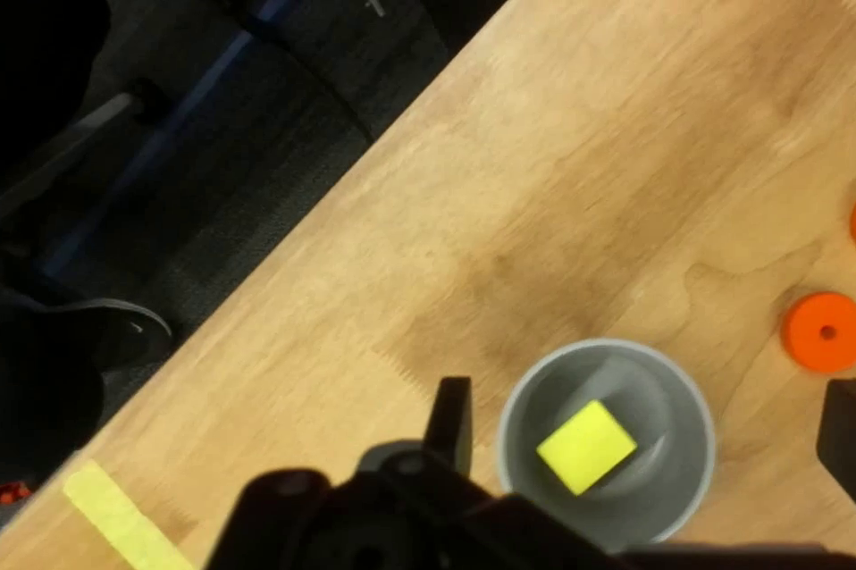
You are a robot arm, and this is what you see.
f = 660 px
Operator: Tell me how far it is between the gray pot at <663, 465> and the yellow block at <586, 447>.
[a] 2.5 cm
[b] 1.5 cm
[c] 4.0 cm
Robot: [c] 4.0 cm
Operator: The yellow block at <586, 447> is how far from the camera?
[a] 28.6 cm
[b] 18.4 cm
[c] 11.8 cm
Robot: [a] 28.6 cm
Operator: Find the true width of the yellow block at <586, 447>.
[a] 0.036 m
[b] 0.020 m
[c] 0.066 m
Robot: [a] 0.036 m
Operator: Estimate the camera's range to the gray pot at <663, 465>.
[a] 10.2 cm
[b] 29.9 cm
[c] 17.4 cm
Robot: [b] 29.9 cm
